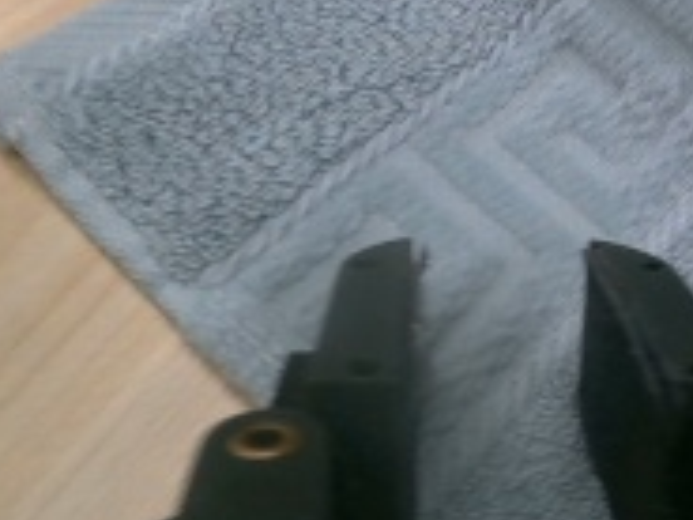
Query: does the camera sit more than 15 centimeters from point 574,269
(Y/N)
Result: N
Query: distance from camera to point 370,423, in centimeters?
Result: 7.5 centimeters
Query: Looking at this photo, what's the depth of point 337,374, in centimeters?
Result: 7.6 centimeters
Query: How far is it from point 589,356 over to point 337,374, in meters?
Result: 0.034 meters
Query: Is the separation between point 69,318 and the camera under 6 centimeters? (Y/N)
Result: N
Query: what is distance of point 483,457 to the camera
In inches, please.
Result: 3.8 inches
